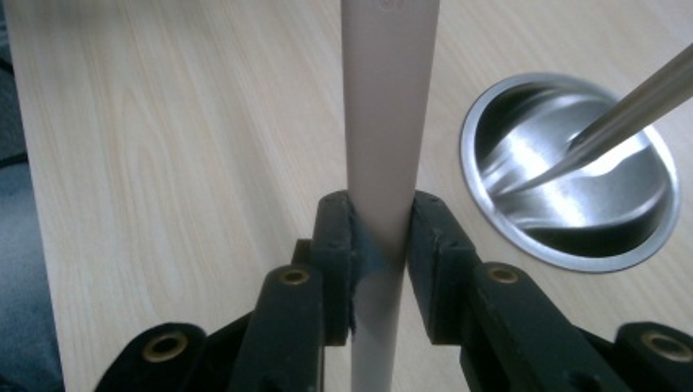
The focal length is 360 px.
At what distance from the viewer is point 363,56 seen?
0.068 m

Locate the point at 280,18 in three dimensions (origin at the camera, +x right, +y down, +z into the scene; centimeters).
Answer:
(-4.7, -12.7, 25.4)

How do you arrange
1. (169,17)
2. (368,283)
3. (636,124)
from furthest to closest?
(169,17) → (636,124) → (368,283)

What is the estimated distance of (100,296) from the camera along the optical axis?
18.7 centimetres

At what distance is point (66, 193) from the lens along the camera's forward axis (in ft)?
0.668

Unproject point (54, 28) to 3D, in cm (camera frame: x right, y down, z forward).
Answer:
(-19.7, -11.3, 23.9)

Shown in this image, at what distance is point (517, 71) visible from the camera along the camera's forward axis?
253mm

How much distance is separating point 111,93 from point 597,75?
336mm

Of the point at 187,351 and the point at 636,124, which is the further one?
the point at 636,124

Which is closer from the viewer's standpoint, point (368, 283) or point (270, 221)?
point (368, 283)

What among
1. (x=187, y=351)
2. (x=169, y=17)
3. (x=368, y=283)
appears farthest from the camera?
(x=169, y=17)

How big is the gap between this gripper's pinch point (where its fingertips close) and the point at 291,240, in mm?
101

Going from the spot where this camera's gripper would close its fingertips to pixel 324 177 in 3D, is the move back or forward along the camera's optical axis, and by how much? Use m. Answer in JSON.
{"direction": "forward", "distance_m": 0.104}

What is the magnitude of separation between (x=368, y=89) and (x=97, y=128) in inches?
8.51

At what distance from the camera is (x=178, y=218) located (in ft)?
0.667

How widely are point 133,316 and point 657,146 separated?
335 mm

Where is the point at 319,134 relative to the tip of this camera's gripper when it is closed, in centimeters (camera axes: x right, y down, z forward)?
(-2.6, -4.5, 11.4)

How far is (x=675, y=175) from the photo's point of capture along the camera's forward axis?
228mm

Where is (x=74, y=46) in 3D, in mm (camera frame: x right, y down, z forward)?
(-181, -100, 236)

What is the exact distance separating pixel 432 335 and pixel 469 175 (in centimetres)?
15.9

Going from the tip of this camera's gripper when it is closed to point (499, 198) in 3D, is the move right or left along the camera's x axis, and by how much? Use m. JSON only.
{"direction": "right", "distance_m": 0.085}

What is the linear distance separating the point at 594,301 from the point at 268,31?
269mm

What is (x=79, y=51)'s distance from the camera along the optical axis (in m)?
0.235

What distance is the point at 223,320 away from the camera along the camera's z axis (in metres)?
0.187

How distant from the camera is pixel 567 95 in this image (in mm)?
244

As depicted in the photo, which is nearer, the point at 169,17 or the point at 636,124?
the point at 636,124

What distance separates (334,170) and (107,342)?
15.1 cm
